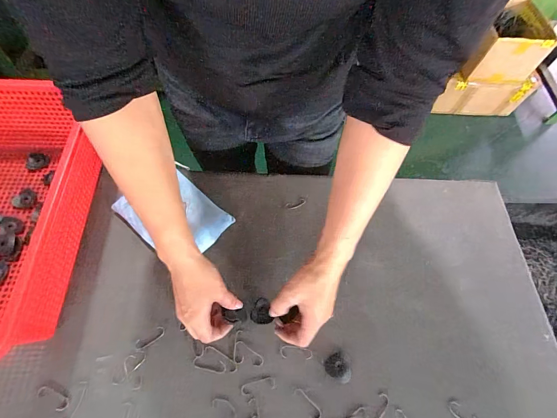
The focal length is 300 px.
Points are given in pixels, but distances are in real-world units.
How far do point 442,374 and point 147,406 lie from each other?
391 mm

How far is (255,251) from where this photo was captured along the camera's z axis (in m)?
0.492

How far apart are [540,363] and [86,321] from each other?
0.639m

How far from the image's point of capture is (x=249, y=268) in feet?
1.563

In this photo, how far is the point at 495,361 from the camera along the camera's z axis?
0.416 meters

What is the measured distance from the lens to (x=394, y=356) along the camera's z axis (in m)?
0.421

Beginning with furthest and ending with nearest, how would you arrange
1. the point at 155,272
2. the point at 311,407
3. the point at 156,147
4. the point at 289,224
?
the point at 289,224
the point at 155,272
the point at 311,407
the point at 156,147

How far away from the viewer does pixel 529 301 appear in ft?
1.531

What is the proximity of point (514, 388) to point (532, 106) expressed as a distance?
1711mm

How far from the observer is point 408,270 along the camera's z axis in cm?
48.9

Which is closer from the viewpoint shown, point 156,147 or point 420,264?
point 156,147

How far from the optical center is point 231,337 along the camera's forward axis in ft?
1.388

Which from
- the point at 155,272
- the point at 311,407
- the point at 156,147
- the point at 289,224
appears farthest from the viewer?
the point at 289,224

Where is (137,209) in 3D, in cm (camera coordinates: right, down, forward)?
(-15.5, 0.1, 33.4)

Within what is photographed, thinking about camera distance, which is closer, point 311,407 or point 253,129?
point 311,407

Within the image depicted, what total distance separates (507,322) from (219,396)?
0.418 metres

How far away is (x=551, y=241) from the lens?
0.697 m

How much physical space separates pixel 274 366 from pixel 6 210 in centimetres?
49.0

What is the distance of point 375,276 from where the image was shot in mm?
480

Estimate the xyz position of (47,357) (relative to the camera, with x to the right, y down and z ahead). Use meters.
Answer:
(-0.305, 0.196, 0.402)

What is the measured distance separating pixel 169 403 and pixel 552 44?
1.757 m

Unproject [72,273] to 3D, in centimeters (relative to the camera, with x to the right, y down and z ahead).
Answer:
(-30.4, 9.6, 44.9)
